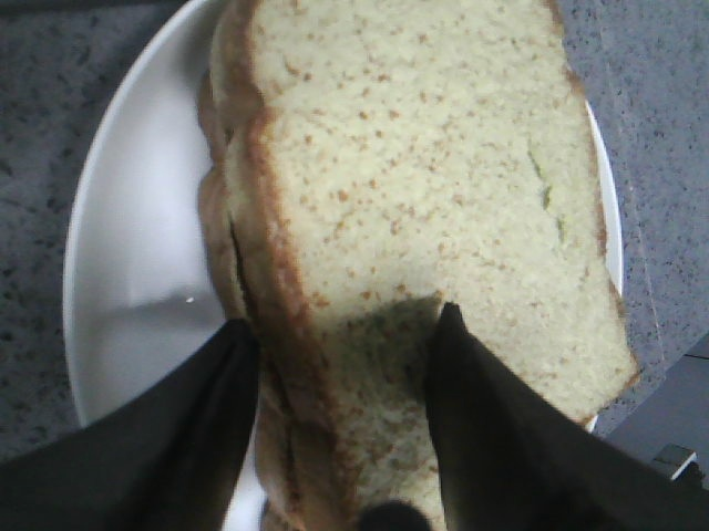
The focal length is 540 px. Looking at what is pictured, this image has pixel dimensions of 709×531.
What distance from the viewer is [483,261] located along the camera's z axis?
0.137m

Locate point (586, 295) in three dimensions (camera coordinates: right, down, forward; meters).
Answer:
(0.068, 0.016, 0.160)

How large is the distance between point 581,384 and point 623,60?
15.8 centimetres

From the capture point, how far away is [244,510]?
0.138m

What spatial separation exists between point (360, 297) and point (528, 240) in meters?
0.055

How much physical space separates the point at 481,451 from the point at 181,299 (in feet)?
0.251

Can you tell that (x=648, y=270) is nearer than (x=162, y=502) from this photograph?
No

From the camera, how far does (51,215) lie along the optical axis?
0.394 ft

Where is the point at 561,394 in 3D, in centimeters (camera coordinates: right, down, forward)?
(5.8, 4.3, 15.4)

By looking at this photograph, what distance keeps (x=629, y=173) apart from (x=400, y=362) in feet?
0.581

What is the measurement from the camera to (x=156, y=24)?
0.436 feet

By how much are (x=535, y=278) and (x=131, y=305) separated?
0.335ft

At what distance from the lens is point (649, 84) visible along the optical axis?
0.839ft

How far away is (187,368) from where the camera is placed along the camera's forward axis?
0.095 meters

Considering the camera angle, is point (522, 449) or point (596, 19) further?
point (596, 19)

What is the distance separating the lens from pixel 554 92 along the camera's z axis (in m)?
0.153

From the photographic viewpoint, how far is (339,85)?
114 mm

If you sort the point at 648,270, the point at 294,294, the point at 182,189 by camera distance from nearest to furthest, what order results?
1. the point at 294,294
2. the point at 182,189
3. the point at 648,270

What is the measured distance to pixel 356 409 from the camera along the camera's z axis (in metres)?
0.116

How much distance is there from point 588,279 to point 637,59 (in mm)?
143

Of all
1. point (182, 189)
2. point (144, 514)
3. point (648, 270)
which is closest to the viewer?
point (144, 514)

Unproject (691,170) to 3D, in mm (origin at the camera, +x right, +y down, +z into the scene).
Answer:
(170, -35, 277)

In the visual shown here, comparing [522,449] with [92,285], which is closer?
[522,449]
